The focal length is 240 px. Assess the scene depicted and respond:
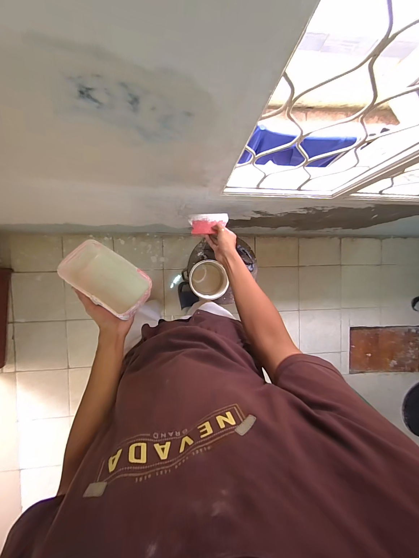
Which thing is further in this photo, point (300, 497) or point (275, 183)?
point (275, 183)

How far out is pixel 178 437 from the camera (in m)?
0.275

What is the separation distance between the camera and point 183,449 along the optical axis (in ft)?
0.839

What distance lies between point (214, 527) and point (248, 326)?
35.6cm

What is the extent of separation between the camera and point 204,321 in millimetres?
577

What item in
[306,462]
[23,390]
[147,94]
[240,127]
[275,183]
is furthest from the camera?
[23,390]

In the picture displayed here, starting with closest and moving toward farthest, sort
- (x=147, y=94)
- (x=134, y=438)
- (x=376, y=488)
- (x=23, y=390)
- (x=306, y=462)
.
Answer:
(x=376, y=488) < (x=306, y=462) < (x=134, y=438) < (x=147, y=94) < (x=23, y=390)

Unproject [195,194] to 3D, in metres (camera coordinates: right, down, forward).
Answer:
(-0.044, -0.275, 0.780)

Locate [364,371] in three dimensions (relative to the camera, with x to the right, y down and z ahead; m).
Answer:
(1.129, 0.676, 1.760)

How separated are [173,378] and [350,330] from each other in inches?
67.69

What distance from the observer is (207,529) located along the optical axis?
0.573 ft

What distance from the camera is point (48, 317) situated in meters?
1.485

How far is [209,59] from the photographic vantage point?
30.0cm

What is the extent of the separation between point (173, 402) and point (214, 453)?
0.361 feet

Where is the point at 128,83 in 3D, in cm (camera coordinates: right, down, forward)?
(-11.0, -26.6, 32.8)

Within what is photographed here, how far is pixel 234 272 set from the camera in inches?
24.00

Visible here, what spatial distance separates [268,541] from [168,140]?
1.799 feet

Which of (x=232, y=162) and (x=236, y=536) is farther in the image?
(x=232, y=162)

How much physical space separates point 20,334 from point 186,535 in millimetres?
1711

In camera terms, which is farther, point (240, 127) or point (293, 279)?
point (293, 279)

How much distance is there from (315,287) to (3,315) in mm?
1905

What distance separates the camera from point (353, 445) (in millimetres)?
218

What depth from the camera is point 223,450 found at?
0.770ft
